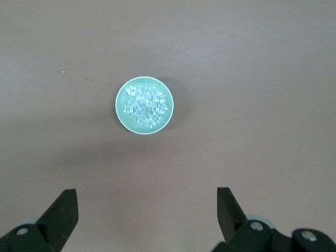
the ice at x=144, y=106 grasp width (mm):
111
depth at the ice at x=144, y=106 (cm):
57
